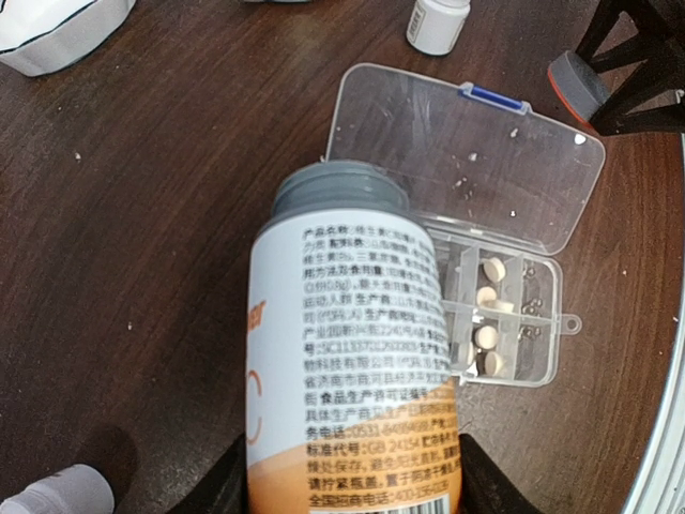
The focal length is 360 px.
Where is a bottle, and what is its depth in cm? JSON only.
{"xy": [350, 428], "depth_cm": 6.1}
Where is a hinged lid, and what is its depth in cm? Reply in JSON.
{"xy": [490, 170], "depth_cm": 14.9}
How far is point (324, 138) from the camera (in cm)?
18.7
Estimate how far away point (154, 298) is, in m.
0.157
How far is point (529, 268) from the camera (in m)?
0.181
